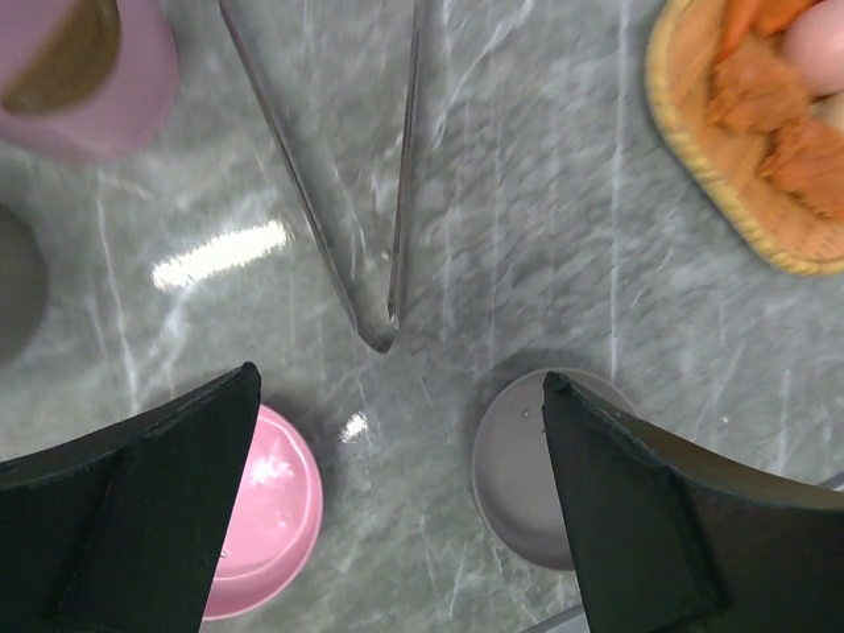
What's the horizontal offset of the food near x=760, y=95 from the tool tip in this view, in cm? 18.6 right
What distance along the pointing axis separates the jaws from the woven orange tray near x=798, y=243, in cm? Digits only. 15.7
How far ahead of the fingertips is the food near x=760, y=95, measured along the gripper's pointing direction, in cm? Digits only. 18.9
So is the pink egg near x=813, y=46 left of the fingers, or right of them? right
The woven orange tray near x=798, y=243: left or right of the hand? right
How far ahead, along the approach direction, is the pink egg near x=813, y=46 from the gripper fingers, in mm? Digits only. 211
